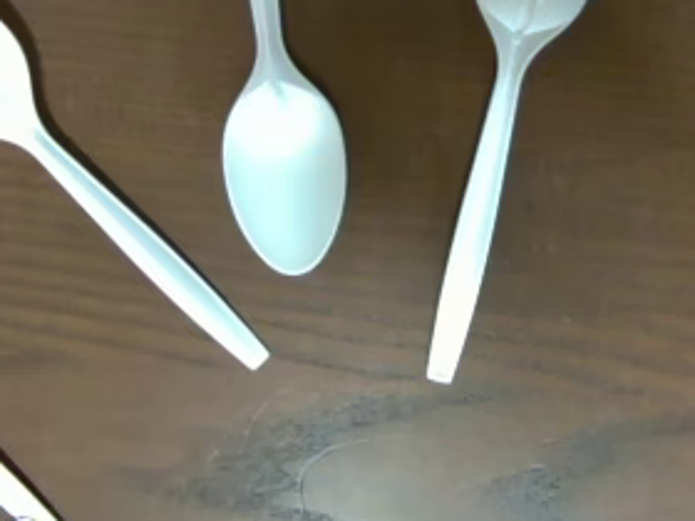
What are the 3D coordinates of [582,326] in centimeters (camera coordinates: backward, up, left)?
(-24.9, -2.1, -7.4)

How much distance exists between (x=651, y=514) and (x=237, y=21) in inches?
8.06

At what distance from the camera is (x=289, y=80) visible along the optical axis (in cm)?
25.2

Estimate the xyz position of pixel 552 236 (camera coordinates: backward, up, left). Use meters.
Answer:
(-0.250, 0.007, -0.065)

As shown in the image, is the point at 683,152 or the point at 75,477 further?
the point at 75,477

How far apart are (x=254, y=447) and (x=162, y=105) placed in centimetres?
11.3

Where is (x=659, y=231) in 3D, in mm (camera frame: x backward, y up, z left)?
(-246, 9, -98)

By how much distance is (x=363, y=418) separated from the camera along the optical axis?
0.257 meters

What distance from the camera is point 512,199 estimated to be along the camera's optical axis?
0.824ft

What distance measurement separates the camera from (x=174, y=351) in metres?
0.264

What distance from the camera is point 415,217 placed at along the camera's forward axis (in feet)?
0.835

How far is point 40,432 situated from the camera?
0.270m

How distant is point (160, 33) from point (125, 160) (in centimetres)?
4.1

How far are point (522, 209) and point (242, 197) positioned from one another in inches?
3.45

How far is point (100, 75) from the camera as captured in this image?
265 mm

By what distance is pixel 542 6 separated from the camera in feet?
0.800

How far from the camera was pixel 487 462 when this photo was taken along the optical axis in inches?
9.97

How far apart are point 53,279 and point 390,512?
0.132m

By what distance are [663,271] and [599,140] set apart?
4.6 cm
